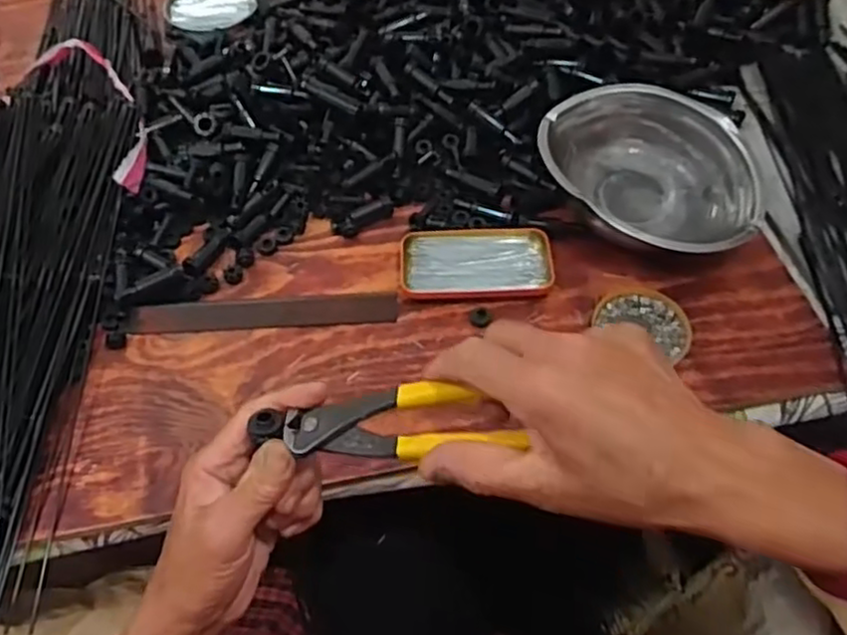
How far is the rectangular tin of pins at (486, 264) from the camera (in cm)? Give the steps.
Opposite edges: (400, 267), (553, 261)
Actual span: about 14.8 cm
Span in pixels = sqrt((553 - 400)^2 + (267 - 261)^2) = 153 px
Focal length: about 700 px
Distance = focal length * actual span / span in pixels = 700 * 14.8 / 153 = 67.7 cm
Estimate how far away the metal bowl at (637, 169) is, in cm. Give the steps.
Opposite edges: (544, 164), (756, 164)
Actual span: about 20.7 cm
Span in pixels = 756 - 544 = 212 px
Distance = focal length * actual span / span in pixels = 700 * 20.7 / 212 = 68.3 cm
